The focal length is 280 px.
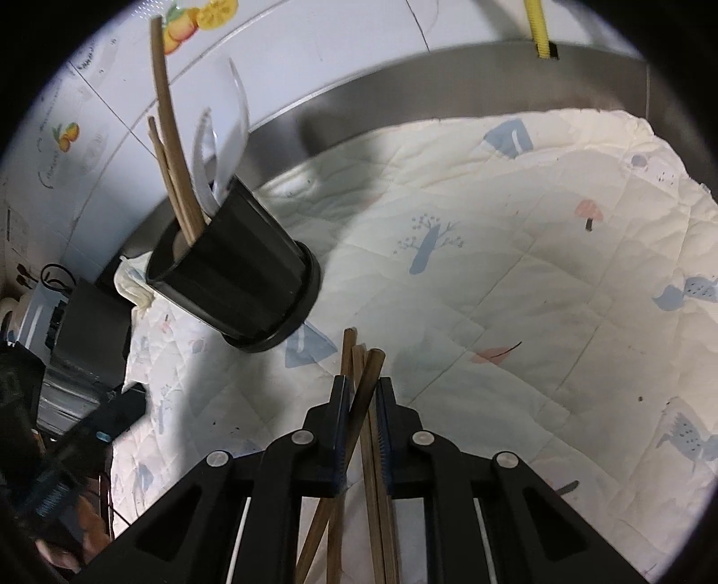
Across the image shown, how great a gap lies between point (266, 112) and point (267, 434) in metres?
0.304

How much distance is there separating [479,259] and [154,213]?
0.388 m

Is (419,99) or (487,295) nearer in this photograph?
(487,295)

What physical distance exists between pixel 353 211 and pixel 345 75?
0.145 metres

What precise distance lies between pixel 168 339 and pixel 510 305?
15.12 inches

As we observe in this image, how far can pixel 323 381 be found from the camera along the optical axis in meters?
0.185

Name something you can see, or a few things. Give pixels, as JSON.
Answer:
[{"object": "dark appliance", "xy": [85, 332]}]

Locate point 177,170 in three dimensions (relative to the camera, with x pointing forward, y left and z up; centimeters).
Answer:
(10.8, 9.7, 7.4)

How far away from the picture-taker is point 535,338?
0.454 ft

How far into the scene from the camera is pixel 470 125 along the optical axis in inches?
7.81

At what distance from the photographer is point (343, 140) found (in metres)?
0.237

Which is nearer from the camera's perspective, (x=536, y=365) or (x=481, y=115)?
(x=536, y=365)

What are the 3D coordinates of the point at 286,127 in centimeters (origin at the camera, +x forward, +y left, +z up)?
(21.9, 7.2, 17.8)

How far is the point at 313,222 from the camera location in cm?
27.4

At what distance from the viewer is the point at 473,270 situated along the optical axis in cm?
17.5

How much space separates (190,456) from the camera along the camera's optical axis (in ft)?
0.658

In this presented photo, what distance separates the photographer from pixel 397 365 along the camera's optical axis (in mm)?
169

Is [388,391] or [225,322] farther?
[225,322]
